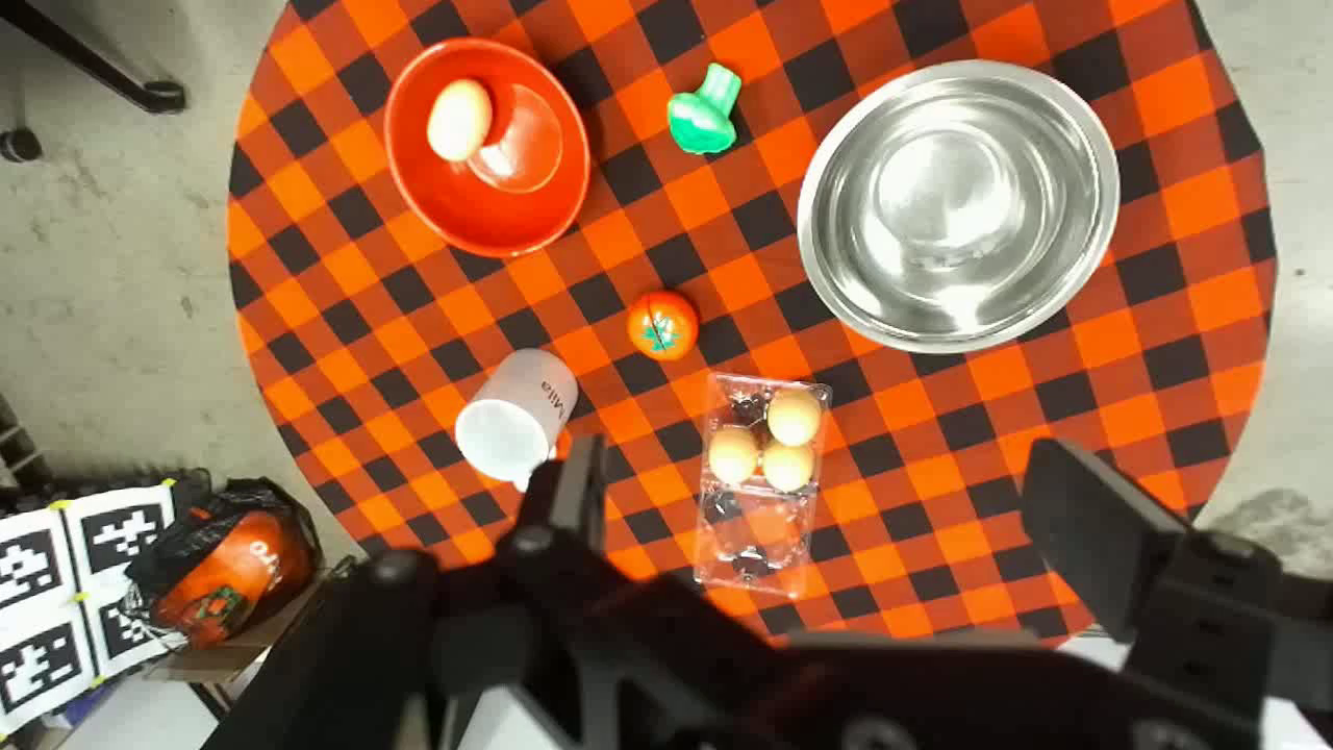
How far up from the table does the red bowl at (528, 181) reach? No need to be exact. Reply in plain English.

I'd say 49mm.

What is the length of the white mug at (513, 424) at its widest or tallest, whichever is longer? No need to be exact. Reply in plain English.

close to 122mm

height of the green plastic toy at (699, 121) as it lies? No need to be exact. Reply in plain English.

I'd say 52mm.

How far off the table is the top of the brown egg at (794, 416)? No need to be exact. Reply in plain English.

It reaches 61mm.

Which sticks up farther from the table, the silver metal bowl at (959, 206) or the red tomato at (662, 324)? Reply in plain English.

It's the silver metal bowl.

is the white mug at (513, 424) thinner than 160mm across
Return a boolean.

True

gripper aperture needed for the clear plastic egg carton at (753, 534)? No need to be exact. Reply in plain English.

roughly 109mm

